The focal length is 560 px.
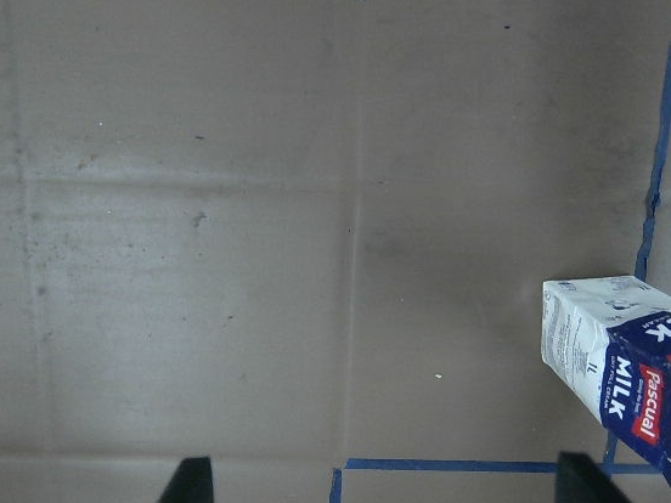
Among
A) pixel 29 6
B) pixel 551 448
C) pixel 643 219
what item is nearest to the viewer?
pixel 29 6

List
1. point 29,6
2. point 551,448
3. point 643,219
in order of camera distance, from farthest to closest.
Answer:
point 551,448, point 643,219, point 29,6

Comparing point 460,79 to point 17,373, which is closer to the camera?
point 460,79

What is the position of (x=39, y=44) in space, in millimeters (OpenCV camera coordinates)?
(-212, -149, 408)

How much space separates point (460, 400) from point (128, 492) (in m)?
0.30

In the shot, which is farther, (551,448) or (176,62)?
(551,448)

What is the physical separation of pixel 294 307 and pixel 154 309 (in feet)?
0.36

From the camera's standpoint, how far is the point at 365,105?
42.1 centimetres

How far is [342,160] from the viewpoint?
42.9cm

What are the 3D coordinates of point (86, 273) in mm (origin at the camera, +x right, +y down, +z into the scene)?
(-195, 18, 443)

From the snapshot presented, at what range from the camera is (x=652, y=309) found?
1.173 ft

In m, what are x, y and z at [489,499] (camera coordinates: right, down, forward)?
(0.136, 0.219, 0.491)

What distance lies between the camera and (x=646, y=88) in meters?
0.42

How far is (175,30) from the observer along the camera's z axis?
0.41m

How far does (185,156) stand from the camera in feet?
1.40

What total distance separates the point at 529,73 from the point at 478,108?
0.146 feet

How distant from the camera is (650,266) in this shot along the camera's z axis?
0.45m

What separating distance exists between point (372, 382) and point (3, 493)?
1.095 feet

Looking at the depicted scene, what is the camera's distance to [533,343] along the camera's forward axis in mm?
463

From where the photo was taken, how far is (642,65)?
1.375 feet

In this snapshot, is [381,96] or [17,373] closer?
[381,96]

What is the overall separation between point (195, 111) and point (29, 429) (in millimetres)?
299

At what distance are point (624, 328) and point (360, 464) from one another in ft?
0.82
